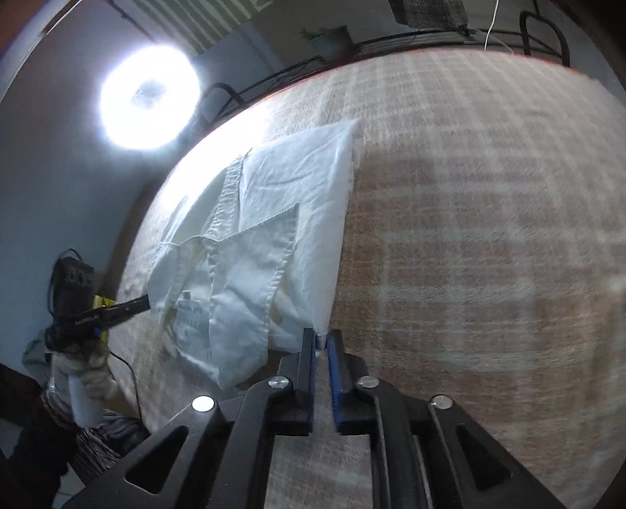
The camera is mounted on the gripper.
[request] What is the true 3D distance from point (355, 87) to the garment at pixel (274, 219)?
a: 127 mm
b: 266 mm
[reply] b: 266 mm
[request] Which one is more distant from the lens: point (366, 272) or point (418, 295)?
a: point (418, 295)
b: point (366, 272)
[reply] b: point (366, 272)
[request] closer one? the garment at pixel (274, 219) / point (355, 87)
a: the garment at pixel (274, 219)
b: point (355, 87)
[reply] a: the garment at pixel (274, 219)
